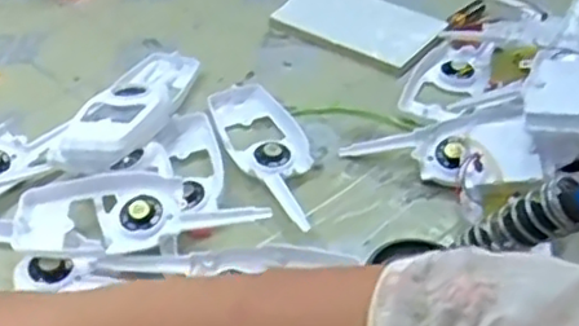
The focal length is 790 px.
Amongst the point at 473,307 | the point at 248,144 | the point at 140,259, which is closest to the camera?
the point at 473,307

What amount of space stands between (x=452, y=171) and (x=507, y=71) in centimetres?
13.2

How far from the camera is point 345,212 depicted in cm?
56.9

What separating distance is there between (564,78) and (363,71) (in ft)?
0.608

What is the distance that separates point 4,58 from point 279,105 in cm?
27.5

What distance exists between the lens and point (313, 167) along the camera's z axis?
0.608 metres

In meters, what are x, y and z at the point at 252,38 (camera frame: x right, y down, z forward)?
(-0.035, -0.120, 0.753)

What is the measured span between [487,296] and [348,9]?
0.515 m

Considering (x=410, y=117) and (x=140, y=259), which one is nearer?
(x=140, y=259)

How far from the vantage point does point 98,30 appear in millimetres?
769

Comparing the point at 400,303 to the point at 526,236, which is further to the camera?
the point at 526,236

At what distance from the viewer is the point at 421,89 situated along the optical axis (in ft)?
2.266

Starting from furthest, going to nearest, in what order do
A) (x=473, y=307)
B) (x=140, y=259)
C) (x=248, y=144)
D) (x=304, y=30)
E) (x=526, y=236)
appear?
1. (x=304, y=30)
2. (x=248, y=144)
3. (x=140, y=259)
4. (x=526, y=236)
5. (x=473, y=307)

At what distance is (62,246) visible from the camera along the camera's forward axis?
1.697 feet

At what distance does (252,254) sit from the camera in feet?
1.688

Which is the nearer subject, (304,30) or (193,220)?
(193,220)

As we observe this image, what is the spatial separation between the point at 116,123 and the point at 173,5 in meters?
0.277

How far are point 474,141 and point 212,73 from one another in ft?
0.822

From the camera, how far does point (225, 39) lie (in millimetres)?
750

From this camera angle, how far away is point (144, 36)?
0.757 metres

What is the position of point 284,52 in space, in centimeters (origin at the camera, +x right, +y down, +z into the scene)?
(-0.4, -10.2, 72.9)

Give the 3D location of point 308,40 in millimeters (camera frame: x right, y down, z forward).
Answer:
(17, -115, 741)

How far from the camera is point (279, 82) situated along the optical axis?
69.7cm
